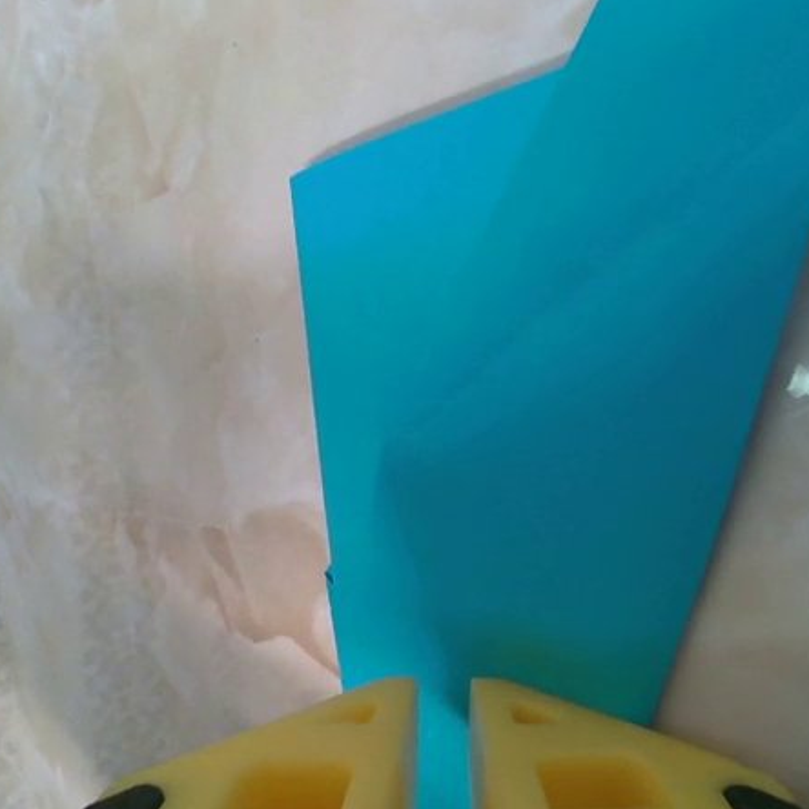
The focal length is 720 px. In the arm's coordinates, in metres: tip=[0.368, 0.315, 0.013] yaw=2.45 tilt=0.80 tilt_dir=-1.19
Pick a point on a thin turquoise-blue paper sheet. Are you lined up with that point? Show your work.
Thin turquoise-blue paper sheet: at (549, 272)
Going straight down, the gripper lands at: (463, 702)
Gap right in the image ≈ 0.014 m
Gap up in the image ≈ 0.055 m
Image right, in the arm's axes = (cos(yaw), sin(yaw)) = (cos(2.45), sin(2.45)) = (-0.770, 0.638)
Image up, in the arm's axes = (-sin(yaw), cos(yaw)) = (-0.638, -0.770)
Move = gap right * image right + gap up * image up = 0.014 * (-0.770, 0.638) + 0.055 * (-0.638, -0.770) = (-0.046, -0.033) m
New position = tip + move = (0.368, 0.315) + (-0.046, -0.033) = (0.322, 0.282) m
Length of the move = sqrt((-0.046)^2 + (-0.033)^2) = 0.057 m
Lined up (within 0.02 m)? 0.057 >= 0.02, so no
